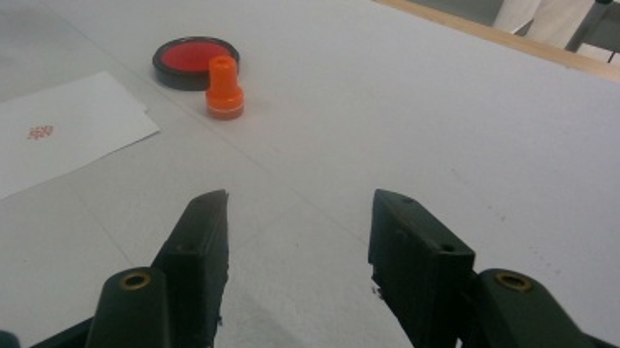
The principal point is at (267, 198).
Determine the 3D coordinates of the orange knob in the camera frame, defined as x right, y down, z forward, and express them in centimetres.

(-3.0, -6.9, 24.0)

